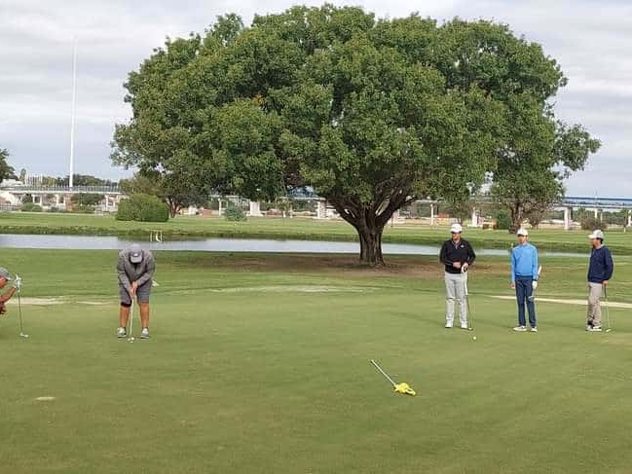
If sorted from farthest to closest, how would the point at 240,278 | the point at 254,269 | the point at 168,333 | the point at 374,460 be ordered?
the point at 254,269
the point at 240,278
the point at 168,333
the point at 374,460

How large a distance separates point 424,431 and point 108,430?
10.7 feet

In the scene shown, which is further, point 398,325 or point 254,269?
point 254,269

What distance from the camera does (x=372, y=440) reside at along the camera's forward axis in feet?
34.8

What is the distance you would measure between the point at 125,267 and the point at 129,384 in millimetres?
5462

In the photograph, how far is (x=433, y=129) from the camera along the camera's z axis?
42.7m

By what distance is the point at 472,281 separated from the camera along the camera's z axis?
4279 centimetres

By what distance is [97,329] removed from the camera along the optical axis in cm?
1999

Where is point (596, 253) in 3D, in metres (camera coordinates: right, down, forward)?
(5.83, 0.34, 21.71)

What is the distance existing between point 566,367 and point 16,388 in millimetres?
7966

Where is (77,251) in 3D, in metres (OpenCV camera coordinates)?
(-12.66, 0.78, 56.92)

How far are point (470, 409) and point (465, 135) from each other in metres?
32.9

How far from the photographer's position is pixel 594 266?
21.6 m

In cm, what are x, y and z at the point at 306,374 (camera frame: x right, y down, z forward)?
(-13, 190, 1468)

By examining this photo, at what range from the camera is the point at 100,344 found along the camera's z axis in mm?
17773

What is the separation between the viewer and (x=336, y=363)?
51.7 feet

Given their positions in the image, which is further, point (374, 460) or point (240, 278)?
point (240, 278)

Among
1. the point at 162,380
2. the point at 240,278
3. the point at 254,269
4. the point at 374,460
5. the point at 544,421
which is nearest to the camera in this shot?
the point at 374,460

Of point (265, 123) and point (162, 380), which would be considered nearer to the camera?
point (162, 380)

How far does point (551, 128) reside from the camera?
51806 millimetres

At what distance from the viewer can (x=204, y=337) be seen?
19.0 m

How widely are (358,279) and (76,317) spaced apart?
2037cm

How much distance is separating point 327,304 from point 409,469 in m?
16.9
